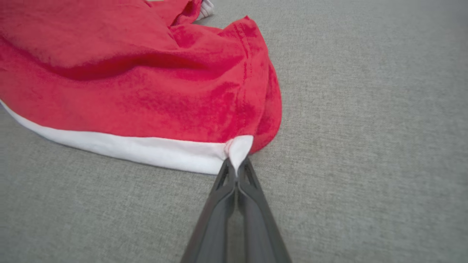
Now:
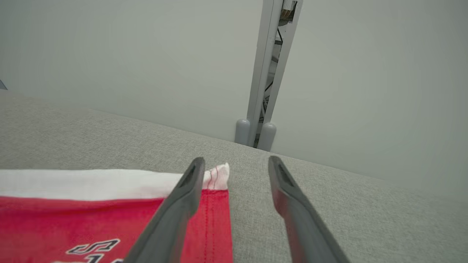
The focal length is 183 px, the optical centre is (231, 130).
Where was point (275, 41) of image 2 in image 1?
out of view
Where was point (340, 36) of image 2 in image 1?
out of view
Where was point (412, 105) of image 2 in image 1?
out of view
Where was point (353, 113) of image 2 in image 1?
out of view
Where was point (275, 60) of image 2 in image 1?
out of view
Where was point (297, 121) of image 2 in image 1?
out of view
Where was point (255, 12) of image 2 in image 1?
out of view
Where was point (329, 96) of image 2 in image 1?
out of view
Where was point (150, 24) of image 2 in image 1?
out of view
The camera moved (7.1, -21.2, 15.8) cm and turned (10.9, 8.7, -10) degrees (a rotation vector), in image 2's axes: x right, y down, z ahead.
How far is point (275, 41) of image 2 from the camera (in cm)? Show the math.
Match in image 1: out of view, so can't triangulate
Depth ≈ 34.6 cm
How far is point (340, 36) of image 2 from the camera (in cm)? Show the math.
Match in image 1: out of view, so can't triangulate
Depth ≈ 30.4 cm
